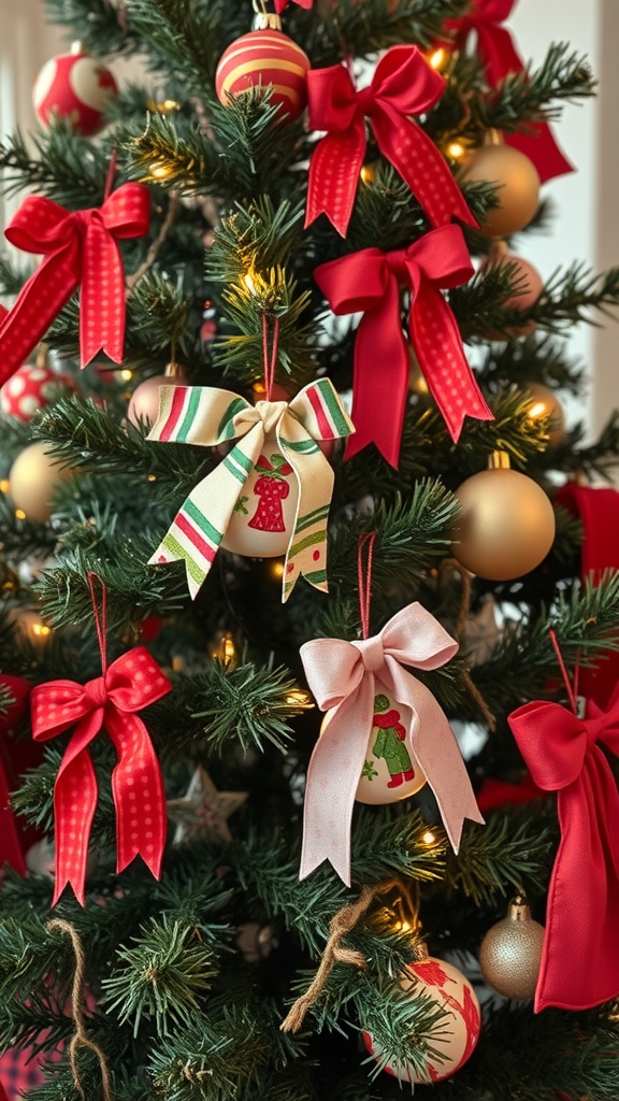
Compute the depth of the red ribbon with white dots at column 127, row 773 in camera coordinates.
0.844 m.
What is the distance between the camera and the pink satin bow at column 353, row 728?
0.830 m.
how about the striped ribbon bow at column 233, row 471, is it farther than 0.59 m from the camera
Yes.
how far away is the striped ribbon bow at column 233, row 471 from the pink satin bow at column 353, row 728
0.169 m.
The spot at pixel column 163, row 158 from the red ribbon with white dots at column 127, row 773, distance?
0.387 m.
